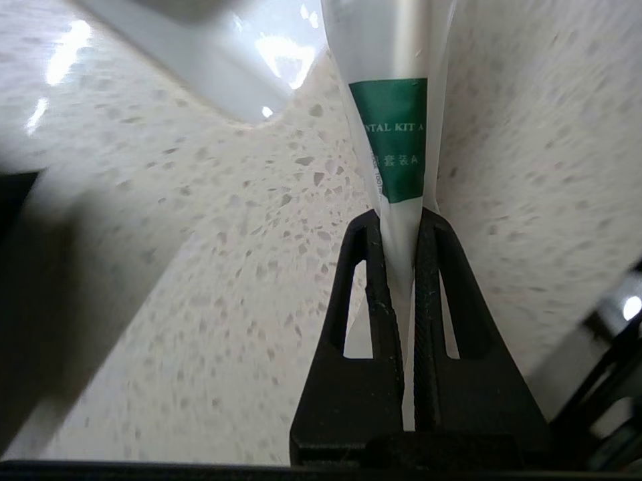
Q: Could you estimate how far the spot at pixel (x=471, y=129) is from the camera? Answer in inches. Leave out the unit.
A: 5.4
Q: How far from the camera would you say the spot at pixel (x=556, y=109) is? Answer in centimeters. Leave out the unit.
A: 13.3
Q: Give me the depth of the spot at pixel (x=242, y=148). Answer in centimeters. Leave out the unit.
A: 14.7
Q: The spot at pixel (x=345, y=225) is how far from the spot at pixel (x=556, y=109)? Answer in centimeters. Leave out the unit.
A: 7.8
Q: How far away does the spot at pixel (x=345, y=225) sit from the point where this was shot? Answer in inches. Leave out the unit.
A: 5.8
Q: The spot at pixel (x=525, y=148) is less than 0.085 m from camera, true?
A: Nope
